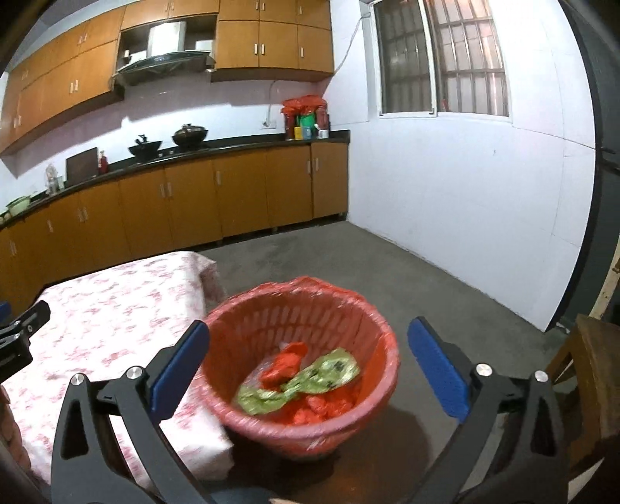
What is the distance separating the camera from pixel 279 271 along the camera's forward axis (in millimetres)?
1496

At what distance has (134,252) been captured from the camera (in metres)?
1.503

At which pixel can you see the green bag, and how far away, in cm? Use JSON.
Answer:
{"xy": [329, 370], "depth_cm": 33.5}

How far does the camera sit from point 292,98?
212.5 centimetres

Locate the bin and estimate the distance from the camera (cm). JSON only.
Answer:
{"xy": [360, 421], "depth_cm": 19.7}

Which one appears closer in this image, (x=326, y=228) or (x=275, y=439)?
(x=275, y=439)

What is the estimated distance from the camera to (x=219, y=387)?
27.5 centimetres

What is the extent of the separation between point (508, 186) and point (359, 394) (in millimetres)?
1213

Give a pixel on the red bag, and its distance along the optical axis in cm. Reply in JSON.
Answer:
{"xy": [285, 363], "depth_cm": 36.8}

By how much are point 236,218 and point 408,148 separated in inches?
54.53

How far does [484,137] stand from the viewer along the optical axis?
0.909 metres

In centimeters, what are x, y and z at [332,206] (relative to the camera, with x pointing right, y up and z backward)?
(21.3, 41.8, -217.3)

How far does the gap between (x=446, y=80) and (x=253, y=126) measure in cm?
177.8

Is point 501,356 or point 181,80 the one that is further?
point 181,80

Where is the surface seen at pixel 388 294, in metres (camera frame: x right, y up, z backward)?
(0.426, -0.227, -1.225)

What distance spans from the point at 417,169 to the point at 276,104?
5.153ft

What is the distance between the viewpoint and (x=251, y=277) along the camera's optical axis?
1431 mm

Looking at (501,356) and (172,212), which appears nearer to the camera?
(501,356)

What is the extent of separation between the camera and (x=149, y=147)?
145.4 cm

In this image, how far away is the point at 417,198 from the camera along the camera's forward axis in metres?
1.473
